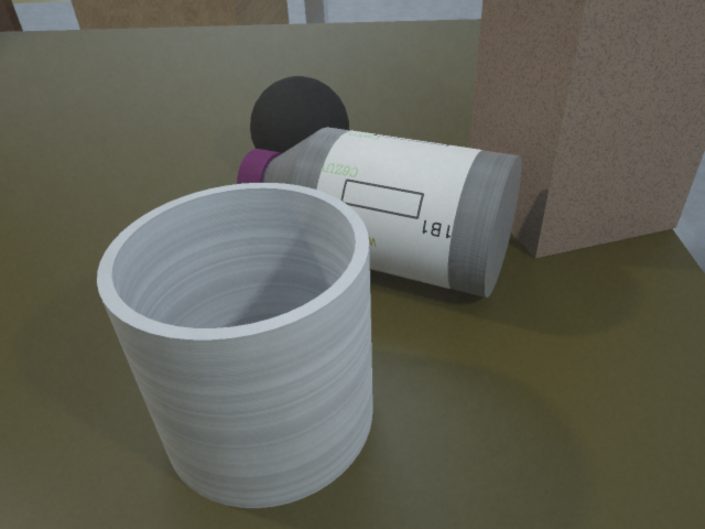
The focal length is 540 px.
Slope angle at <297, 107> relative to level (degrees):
46
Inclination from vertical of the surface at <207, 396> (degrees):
0
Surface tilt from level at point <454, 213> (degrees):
54
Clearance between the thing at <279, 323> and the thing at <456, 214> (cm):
3.4
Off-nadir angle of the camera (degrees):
53
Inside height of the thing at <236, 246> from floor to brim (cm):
6.9
